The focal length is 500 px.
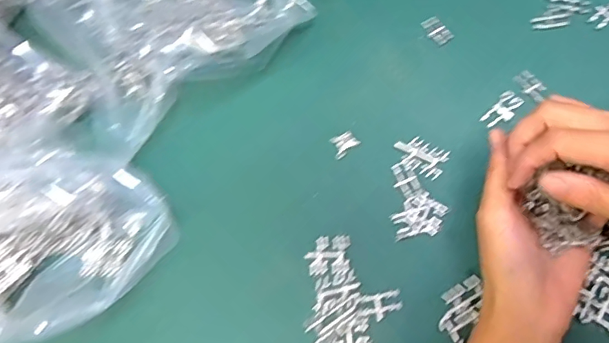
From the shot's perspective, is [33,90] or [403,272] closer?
[403,272]

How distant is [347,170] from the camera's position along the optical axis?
1.271ft

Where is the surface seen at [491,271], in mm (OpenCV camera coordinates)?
(110, 58, 283)

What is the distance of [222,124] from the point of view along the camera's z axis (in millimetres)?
415

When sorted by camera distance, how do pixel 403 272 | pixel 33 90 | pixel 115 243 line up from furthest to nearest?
1. pixel 33 90
2. pixel 115 243
3. pixel 403 272

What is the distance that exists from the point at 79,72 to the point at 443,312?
1.114 feet

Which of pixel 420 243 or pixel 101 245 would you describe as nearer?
pixel 420 243

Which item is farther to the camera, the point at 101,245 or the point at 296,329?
the point at 101,245

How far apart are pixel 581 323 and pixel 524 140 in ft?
0.454

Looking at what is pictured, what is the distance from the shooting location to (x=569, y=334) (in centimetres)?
31.8

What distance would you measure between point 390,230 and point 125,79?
248mm

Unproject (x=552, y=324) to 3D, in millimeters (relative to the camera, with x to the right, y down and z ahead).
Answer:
(144, 88, 278)

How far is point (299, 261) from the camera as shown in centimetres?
37.2

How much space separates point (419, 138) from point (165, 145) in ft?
0.649

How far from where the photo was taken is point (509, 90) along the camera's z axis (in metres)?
0.377

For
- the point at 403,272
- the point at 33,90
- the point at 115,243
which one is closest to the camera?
the point at 403,272

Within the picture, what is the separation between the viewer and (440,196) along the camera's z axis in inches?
14.33

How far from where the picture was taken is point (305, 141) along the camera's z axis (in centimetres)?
40.3

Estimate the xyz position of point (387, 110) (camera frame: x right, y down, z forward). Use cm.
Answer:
(6.8, -5.0, 39.6)

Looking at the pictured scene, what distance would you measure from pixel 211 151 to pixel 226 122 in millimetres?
26

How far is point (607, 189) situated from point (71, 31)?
1.372 feet

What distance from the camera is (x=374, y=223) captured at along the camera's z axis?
368 millimetres

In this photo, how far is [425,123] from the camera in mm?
386
